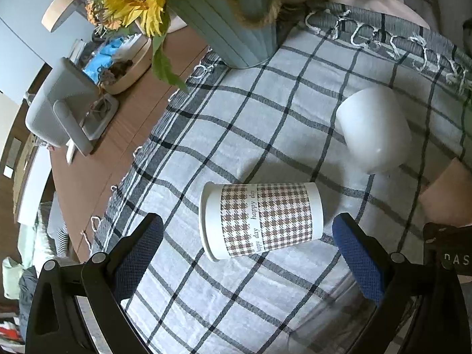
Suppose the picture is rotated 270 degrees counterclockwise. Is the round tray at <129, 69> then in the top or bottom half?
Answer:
Top
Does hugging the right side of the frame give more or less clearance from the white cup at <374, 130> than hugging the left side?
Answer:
Less
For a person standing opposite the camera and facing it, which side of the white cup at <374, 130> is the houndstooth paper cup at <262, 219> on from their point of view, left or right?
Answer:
Right
